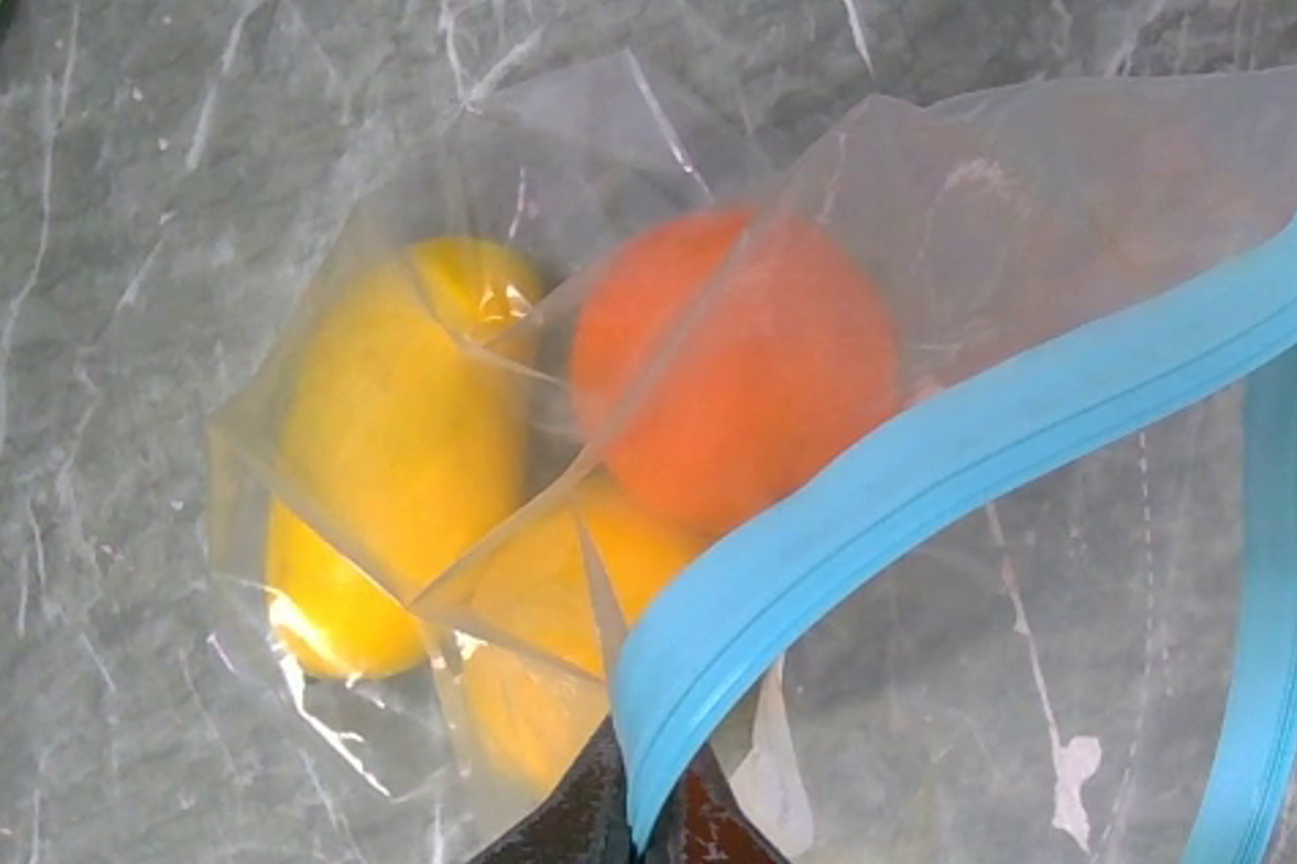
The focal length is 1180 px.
Which side edge of the image, left or right, would the yellow oval fruit located at column 401, row 442 reach if pushed sideways along the longest route out?
A: left B: right
B: right

Someone sees this photo directly on a screen. Which half, right or left, should they look at to find the yellow oval fruit located at column 401, row 442?
A: left B: right
A: left

